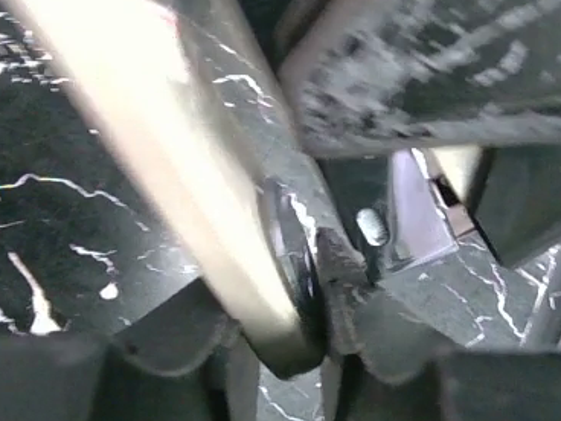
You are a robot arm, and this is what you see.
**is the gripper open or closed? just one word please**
closed

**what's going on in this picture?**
a gripper with dark fingers is at a long, shiny pale object, with some dark and shiny items nearby on a dark marbled surface.

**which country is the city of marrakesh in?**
marrakesh is in morocco.

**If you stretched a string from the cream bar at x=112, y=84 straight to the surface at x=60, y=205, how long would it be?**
17.3 centimeters

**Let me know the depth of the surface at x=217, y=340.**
8.2 centimeters

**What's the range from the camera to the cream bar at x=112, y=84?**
7.3 centimeters

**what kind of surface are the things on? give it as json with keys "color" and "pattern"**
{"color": "black or dark grey", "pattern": "marbled with white veins"}

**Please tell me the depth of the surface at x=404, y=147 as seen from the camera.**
7.3 centimeters

